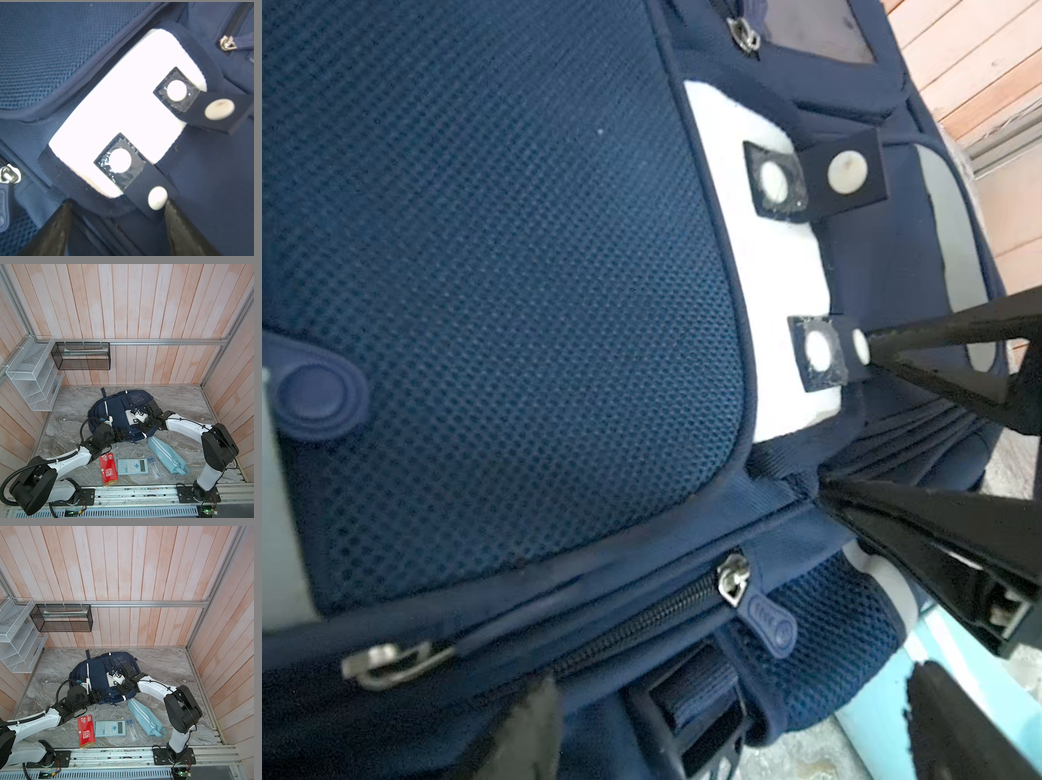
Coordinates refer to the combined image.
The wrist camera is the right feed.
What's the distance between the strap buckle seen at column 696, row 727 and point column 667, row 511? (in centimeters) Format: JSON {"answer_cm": 5.6}
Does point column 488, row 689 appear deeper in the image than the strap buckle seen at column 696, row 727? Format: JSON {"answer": false}
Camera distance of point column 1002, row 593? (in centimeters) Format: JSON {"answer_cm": 12.7}
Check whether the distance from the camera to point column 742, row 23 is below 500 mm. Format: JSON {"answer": true}
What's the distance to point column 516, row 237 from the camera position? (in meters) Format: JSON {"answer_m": 0.114}
